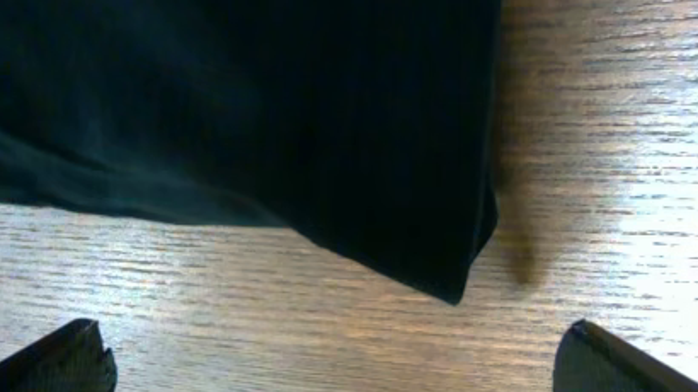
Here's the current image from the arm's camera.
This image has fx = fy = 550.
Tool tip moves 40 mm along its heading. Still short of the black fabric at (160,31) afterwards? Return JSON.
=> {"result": false}
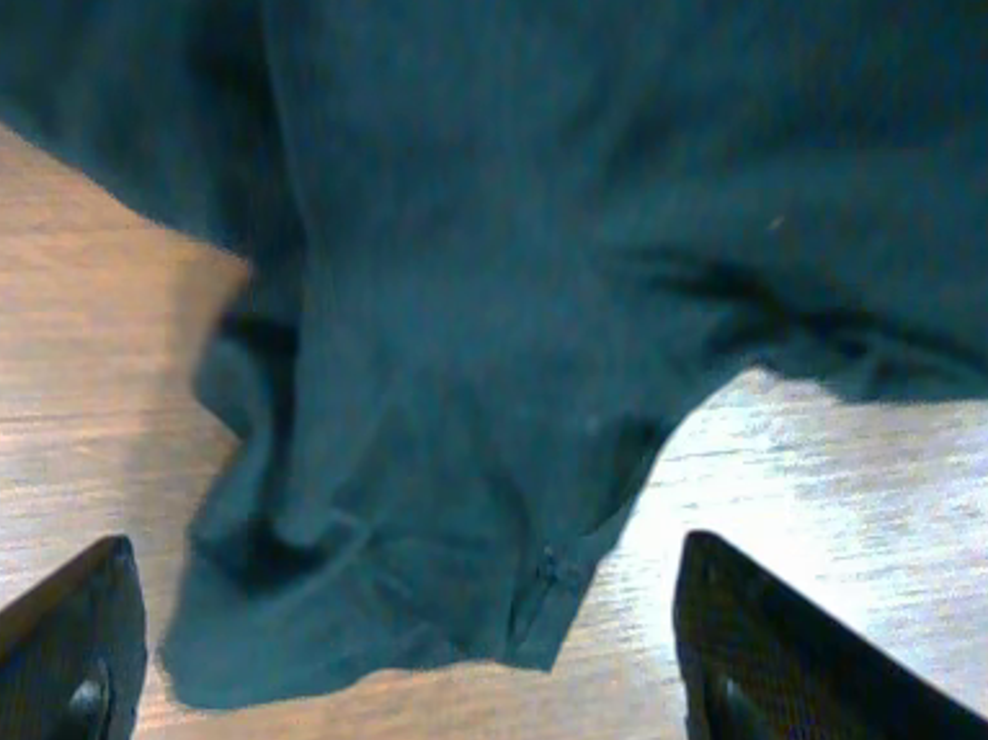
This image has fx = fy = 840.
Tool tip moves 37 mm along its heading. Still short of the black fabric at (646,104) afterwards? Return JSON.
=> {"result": true}
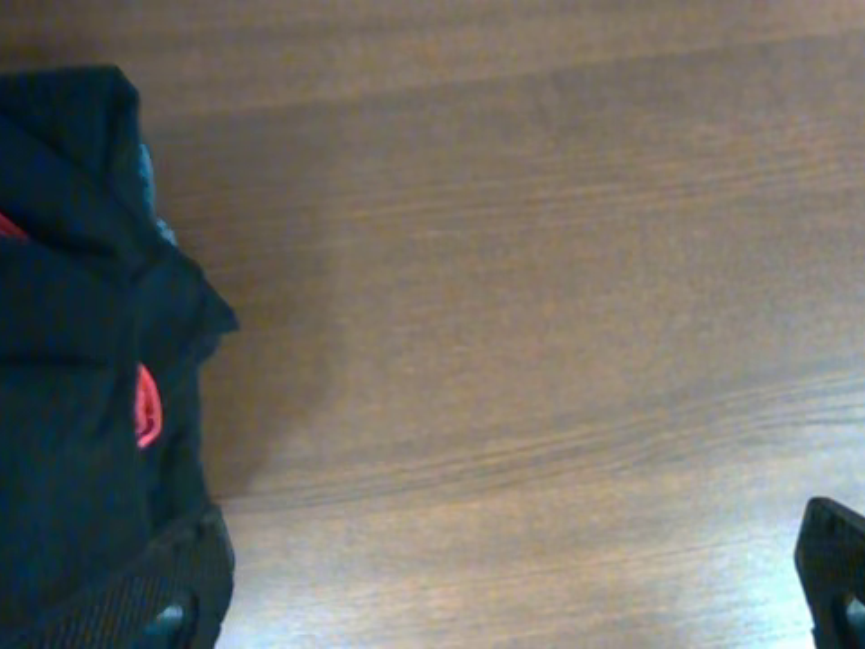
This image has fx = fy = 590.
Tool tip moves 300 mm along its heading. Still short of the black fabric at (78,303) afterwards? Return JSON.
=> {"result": false}
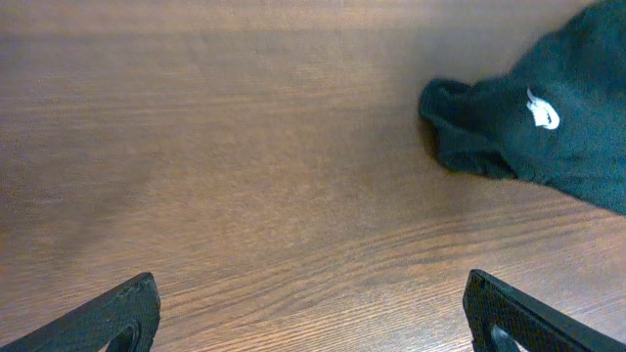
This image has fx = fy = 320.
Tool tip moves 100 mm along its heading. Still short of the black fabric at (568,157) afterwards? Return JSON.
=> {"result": true}
